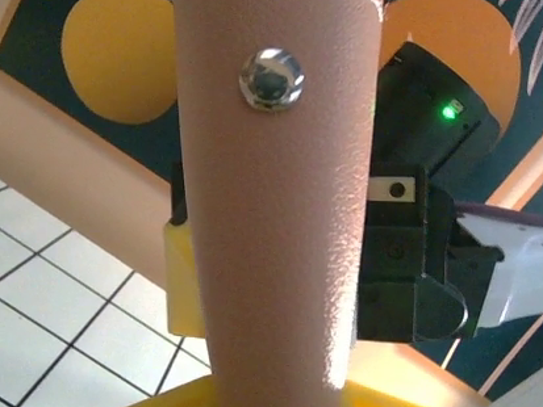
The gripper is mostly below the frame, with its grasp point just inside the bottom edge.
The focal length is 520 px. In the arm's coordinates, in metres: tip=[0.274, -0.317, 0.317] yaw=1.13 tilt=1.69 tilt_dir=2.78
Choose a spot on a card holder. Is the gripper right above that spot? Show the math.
Card holder: pixel (275, 225)
Spot straight below the gripper: below the image
Error right in the image ≈ -0.023 m
Error up in the image ≈ -0.023 m, ignoring height (the point only appears above the landing spot because of the viewpoint)
Image right, in the arm's axes = (cos(yaw), sin(yaw)) = (cos(1.13), sin(1.13)) = (0.427, 0.904)
Image up, in the arm's axes = (-sin(yaw), cos(yaw)) = (-0.904, 0.427)
Move = error right * image right + error up * image up = -0.023 * (0.427, 0.904) + (-0.023) * (-0.904, 0.427) = (0.011, -0.031) m
Goal = tip + move = (0.274, -0.317) + (0.011, -0.031) = (0.285, -0.348) m
Distance to move = sqrt(0.011^2 + (-0.031)^2) = 0.033 m
Lined up (within 0.02 m)? 0.033 >= 0.02, so no
